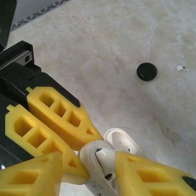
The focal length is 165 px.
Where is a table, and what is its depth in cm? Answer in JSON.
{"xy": [121, 32], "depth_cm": 48.0}
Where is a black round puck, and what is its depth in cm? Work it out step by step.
Location: (146, 72)
Endpoints: (136, 71), (157, 71)
Apparent size = 157 - 136 = 21 px
Physical size ≈ 5.0 cm
Distance from the camera = focal length · physical size / apparent size = 165 · 5.0 / 21 = 39.3 cm
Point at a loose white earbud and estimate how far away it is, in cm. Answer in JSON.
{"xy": [180, 67], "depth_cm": 41.2}
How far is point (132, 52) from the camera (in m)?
0.451
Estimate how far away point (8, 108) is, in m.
0.098
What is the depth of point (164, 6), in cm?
50.6
